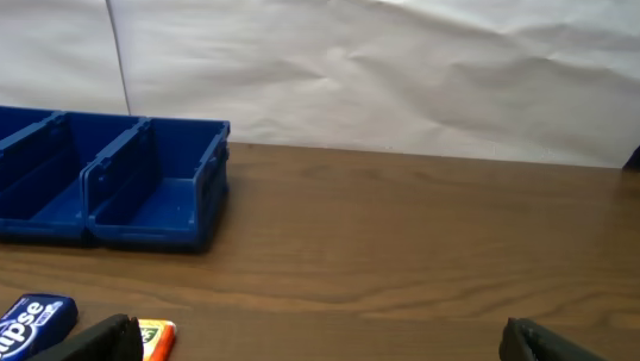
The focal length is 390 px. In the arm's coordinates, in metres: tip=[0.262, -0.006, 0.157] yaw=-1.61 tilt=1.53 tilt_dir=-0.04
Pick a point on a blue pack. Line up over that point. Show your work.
Blue pack: at (37, 322)
Going straight down, the gripper lands: below the picture
Offset right in the picture ~ -0.192 m
Offset up in the picture ~ 0.112 m
Picture right, in the arm's axes = (cos(yaw), sin(yaw)) = (cos(-1.61), sin(-1.61)) = (-0.039, -0.999)
Picture up, in the arm's axes = (-sin(yaw), cos(yaw)) = (0.999, -0.039)
Move = offset right * picture right + offset up * picture up = -0.192 * (-0.039, -0.999) + 0.112 * (0.999, -0.039) = (0.119, 0.187) m
New position = tip + move = (0.262, -0.006) + (0.119, 0.187) = (0.381, 0.181) m
Length of the move = sqrt(0.119**2 + 0.187**2) = 0.222 m
Already lined up (within 0.02 m)? 0.222 >= 0.02, so no
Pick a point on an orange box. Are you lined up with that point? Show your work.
Orange box: at (158, 329)
Going straight down, the gripper lands: below the picture
Offset right in the picture ~ -0.113 m
Offset up in the picture ~ 0.120 m
Picture right, in the arm's axes = (cos(yaw), sin(yaw)) = (cos(-1.61), sin(-1.61)) = (-0.039, -0.999)
Picture up, in the arm's axes = (-sin(yaw), cos(yaw)) = (0.999, -0.039)
Move = offset right * picture right + offset up * picture up = -0.113 * (-0.039, -0.999) + 0.120 * (0.999, -0.039) = (0.124, 0.108) m
New position = tip + move = (0.262, -0.006) + (0.124, 0.108) = (0.386, 0.102) m
Length of the move = sqrt(0.124**2 + 0.108**2) = 0.164 m
Lined up (within 0.02 m)? 0.164 >= 0.02, so no
